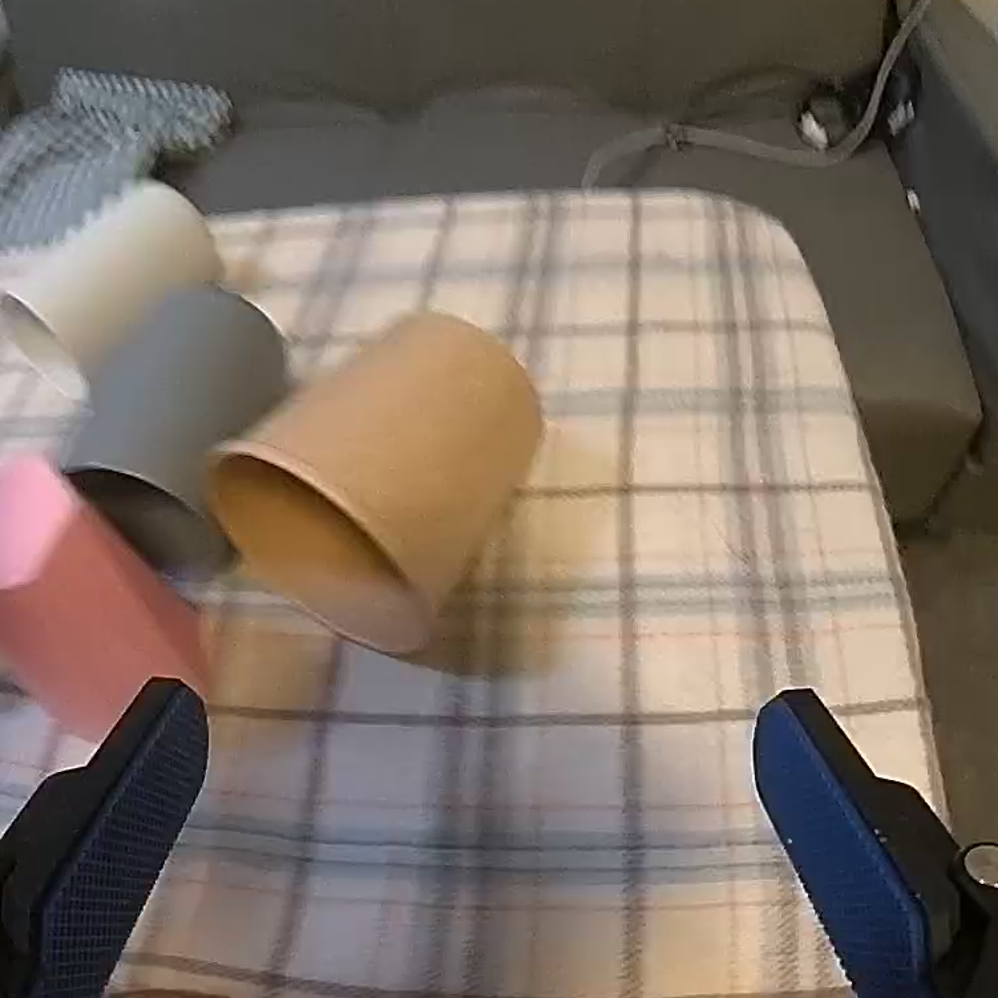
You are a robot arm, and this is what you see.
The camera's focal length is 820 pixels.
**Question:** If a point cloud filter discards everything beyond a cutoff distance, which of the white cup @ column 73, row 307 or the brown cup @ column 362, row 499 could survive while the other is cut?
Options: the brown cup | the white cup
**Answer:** the brown cup

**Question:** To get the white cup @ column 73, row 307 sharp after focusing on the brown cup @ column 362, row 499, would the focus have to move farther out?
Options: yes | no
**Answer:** yes

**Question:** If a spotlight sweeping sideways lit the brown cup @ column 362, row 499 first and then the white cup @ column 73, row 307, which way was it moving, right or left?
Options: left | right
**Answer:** left

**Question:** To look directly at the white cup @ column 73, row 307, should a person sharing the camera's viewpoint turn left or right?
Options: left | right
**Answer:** left

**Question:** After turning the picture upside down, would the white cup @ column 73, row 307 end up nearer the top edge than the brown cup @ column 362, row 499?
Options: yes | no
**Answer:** no

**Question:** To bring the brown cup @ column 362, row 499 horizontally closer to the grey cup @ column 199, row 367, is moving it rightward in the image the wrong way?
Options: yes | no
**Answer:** yes

